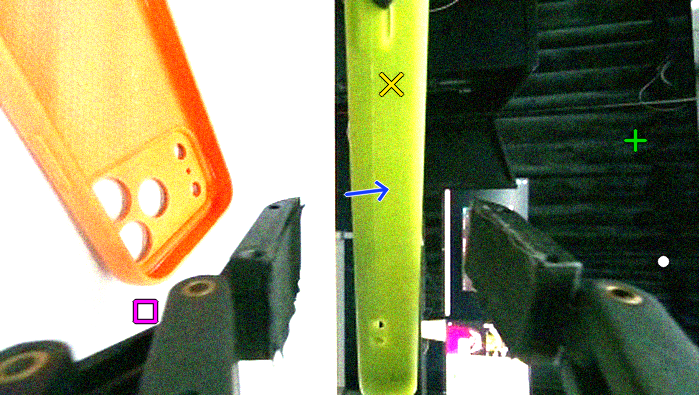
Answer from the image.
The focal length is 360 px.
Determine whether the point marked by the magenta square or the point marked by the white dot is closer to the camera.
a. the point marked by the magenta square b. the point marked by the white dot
a.

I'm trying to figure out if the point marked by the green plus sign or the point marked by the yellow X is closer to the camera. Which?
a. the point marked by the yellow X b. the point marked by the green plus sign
a.

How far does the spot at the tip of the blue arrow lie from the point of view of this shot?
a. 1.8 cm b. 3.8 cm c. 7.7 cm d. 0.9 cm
c.

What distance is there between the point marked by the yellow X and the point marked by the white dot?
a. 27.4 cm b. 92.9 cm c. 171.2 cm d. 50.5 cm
c.

